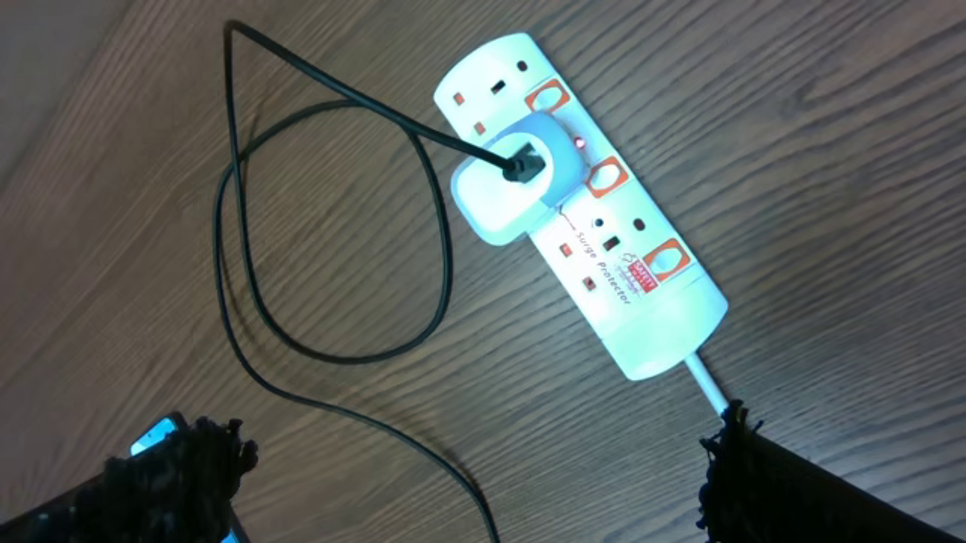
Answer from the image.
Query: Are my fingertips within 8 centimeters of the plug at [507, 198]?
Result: no
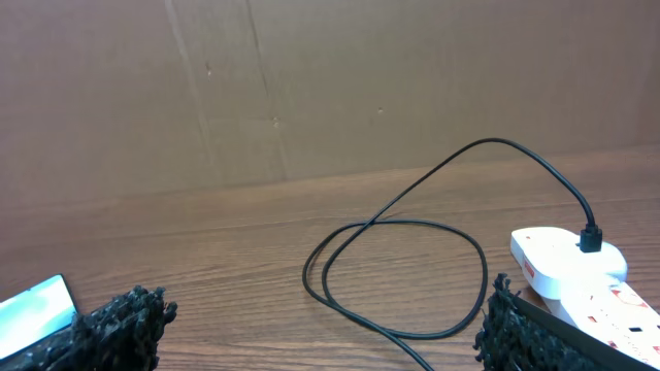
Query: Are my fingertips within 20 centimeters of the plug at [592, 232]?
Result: no
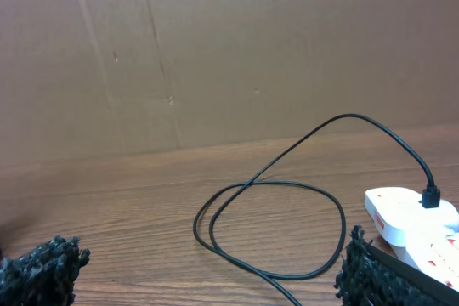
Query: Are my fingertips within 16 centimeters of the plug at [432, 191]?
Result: no
